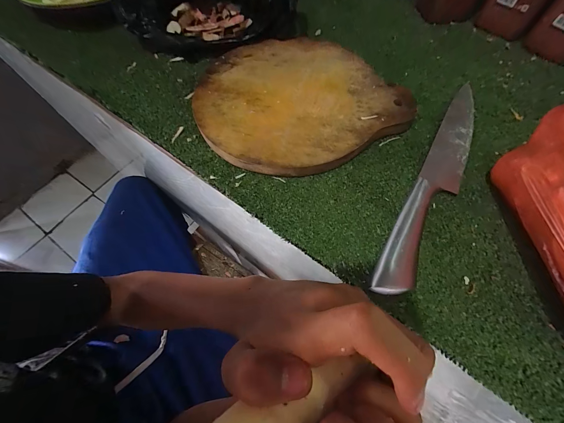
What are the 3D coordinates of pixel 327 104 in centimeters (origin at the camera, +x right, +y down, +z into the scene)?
(5.5, -13.0, 30.6)

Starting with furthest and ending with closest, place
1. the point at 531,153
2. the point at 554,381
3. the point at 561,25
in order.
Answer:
the point at 561,25
the point at 531,153
the point at 554,381

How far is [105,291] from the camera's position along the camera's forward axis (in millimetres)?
306

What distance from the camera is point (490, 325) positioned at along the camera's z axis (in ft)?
0.70

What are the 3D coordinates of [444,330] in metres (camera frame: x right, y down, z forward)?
(0.137, 0.100, 0.212)

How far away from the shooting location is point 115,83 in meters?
0.37

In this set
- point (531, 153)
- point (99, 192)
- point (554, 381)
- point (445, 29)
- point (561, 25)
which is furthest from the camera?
point (99, 192)

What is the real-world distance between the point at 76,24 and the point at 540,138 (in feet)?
2.22

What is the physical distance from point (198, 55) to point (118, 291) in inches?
13.76

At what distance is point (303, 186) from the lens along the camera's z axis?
10.83 inches

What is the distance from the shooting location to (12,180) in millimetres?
1587

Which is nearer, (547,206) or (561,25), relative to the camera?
(547,206)

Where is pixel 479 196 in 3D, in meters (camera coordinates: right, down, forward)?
(0.212, -0.017, 0.271)

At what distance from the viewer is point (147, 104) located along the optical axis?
0.34 m

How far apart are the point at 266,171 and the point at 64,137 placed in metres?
1.92

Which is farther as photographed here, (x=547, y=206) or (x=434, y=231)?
(x=434, y=231)

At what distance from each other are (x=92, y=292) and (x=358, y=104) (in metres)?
0.39

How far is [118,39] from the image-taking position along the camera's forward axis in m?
0.40

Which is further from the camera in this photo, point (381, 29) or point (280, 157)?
point (381, 29)

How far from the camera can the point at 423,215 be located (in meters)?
0.24

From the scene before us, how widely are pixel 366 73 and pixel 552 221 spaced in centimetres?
25.3

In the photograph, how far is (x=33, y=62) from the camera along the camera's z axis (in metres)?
0.43

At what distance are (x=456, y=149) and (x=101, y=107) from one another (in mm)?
474
